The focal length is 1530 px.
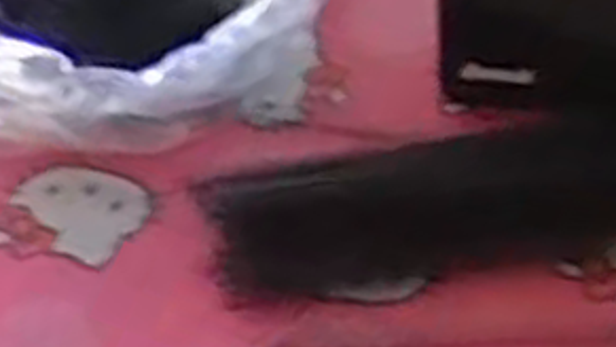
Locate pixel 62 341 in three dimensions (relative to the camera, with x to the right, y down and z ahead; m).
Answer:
(-0.118, 0.081, 0.746)

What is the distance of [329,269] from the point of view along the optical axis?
2.525 ft

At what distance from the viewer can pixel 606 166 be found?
0.783 meters

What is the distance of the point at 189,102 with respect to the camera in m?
0.842

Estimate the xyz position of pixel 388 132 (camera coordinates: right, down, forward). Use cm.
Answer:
(4.5, -2.3, 85.8)

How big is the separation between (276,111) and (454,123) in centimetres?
10.2

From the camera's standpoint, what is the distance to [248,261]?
77.1cm

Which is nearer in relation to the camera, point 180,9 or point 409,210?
point 409,210

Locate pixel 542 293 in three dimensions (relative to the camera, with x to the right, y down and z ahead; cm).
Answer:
(11.6, 5.9, 75.1)

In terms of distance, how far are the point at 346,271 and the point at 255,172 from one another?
77mm

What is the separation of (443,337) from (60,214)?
0.234 m

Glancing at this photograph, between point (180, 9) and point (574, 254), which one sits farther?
point (180, 9)

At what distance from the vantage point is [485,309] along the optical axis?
740mm

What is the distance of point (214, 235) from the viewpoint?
30.78 inches

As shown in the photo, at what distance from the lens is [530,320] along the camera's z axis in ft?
2.409

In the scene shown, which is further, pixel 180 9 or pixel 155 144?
pixel 180 9

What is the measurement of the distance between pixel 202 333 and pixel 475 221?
0.493ft

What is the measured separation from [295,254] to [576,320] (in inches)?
5.71

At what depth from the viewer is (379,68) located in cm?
92.9

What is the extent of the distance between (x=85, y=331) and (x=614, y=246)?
0.267 metres

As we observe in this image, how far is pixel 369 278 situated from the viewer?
76.6 centimetres
